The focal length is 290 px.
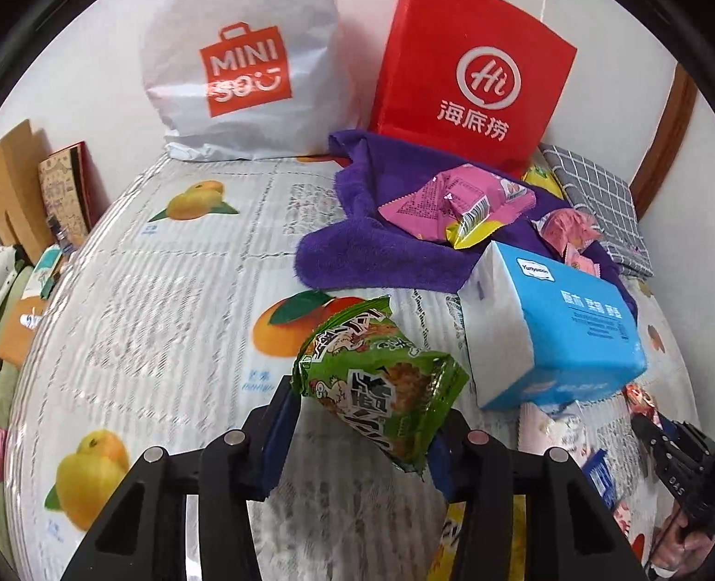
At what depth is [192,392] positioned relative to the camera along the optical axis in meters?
0.12

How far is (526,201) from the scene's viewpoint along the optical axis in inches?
7.89

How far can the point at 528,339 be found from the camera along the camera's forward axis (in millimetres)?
118

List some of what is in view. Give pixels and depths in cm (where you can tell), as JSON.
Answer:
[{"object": "red bag", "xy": [471, 78]}, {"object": "green snack packet", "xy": [379, 383], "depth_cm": 8.1}, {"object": "purple towel", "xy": [360, 249], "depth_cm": 17.0}, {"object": "fruit-print tablecloth", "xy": [175, 314], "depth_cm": 15.0}, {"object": "white bag", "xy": [240, 73]}]

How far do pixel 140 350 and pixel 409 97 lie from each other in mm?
351

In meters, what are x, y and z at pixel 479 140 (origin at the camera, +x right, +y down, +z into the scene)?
(0.157, -0.197, 0.309)

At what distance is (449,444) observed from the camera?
70 mm

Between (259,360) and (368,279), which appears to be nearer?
(259,360)

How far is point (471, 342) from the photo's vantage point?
0.17 m

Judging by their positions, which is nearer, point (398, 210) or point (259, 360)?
point (259, 360)

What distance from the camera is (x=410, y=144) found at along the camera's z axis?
311 mm

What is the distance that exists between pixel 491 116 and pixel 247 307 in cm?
34.7

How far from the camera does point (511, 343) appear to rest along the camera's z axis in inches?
5.13

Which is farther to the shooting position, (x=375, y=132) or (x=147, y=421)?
(x=375, y=132)

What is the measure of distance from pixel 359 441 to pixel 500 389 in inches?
3.11

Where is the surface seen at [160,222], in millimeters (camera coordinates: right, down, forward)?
(-172, -63, 201)

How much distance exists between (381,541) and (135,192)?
366mm

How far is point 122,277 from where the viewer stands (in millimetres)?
158
